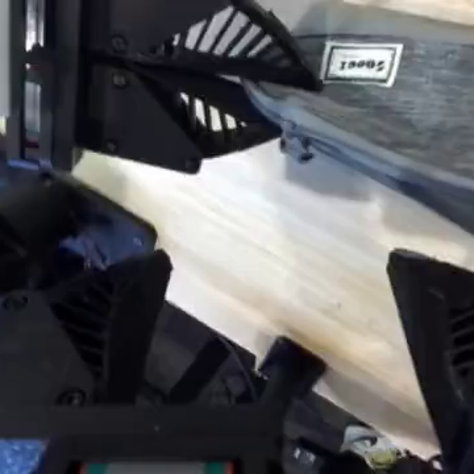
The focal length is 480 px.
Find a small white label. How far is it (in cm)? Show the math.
Pixel: (358, 63)
Edges: (323, 62), (398, 65)
Apparent size = √((398 − 323)² + (65 − 62)²) = 75 px
Real size ≈ 3.6 cm
Distance = focal length × real size / apparent size = 480 × 3.6 / 75 = 23.0 cm
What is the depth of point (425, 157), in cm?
18.3
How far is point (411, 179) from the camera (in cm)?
18.4
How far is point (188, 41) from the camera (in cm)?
20.3
